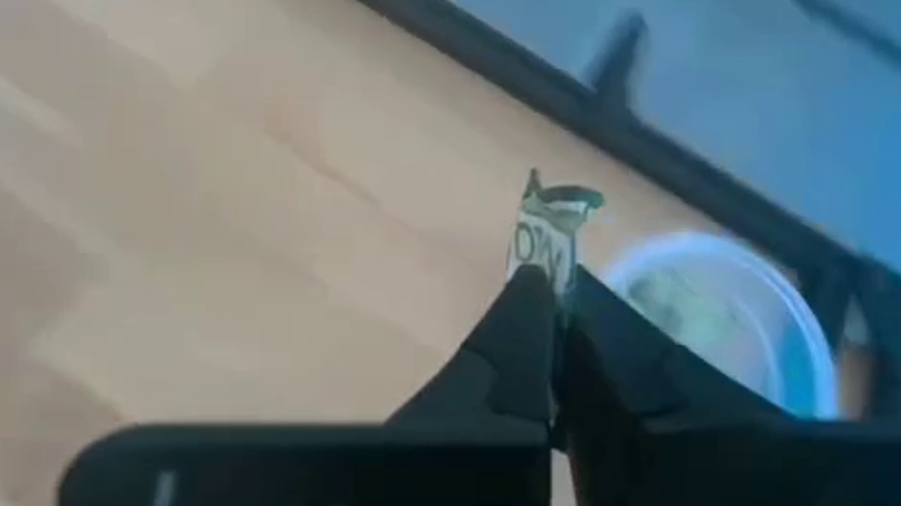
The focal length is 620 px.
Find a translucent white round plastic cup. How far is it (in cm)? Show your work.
Position in the image: (767, 349)
Edges: (640, 246), (837, 379)
Size in pixels = sqrt((837 - 640)^2 + (379 - 246)^2) = 238 px
Real size: about 9.5 cm
Distance from the camera = focal length * real size / size in pixels = 620 * 9.5 / 238 = 24.7 cm
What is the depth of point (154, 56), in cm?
33.0
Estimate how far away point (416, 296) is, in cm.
31.2
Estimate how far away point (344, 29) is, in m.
0.359
